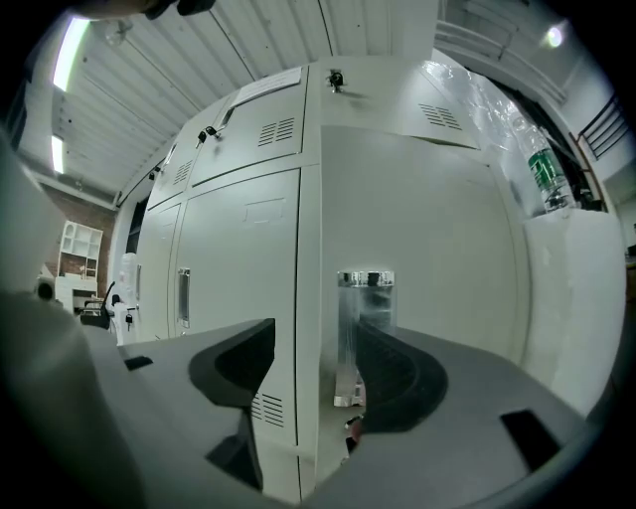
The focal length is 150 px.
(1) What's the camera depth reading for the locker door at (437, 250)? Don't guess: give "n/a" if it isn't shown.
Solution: about 0.139 meters
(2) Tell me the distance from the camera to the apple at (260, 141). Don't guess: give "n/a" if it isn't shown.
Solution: n/a
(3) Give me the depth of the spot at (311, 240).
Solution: about 0.176 meters
